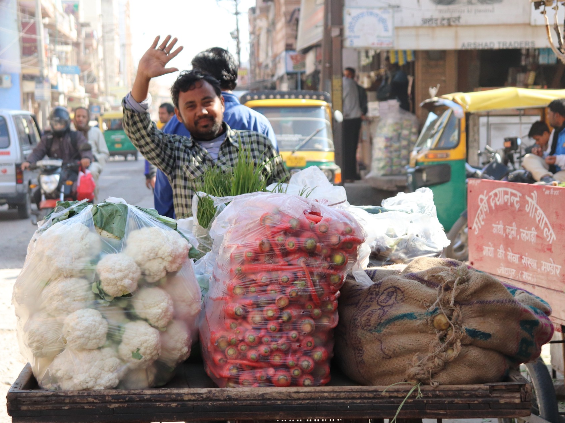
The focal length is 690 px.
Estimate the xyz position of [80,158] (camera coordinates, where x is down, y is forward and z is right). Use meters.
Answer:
(-0.78, 9.98, -2.94)

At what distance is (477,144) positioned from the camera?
11.1 metres

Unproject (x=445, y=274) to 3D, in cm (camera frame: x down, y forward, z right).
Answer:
(18, 198, 47)

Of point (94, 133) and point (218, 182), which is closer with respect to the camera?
point (218, 182)

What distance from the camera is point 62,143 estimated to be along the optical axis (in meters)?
10.0

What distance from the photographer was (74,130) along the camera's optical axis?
402 inches

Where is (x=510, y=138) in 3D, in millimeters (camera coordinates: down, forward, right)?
(-1005, 9429, 3132)

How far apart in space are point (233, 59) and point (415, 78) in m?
12.7

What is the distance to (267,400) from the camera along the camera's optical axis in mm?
1779

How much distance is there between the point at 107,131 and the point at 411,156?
29151mm

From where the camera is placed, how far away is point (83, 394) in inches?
69.4

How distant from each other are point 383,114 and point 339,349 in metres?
12.2

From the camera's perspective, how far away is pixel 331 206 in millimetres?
2375

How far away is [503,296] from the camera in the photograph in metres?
1.92

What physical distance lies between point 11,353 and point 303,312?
13.8 ft

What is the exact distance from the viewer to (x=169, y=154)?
3.17m

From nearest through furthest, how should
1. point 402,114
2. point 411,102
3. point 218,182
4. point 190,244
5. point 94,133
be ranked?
1. point 190,244
2. point 218,182
3. point 94,133
4. point 402,114
5. point 411,102

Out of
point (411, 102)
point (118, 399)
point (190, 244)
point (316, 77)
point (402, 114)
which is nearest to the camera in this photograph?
point (118, 399)

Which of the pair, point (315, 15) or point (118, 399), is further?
point (315, 15)

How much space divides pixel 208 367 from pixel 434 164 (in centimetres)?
763

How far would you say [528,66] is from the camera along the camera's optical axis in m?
15.8

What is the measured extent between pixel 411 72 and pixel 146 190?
25.0 feet

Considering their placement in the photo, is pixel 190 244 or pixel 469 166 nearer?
pixel 190 244
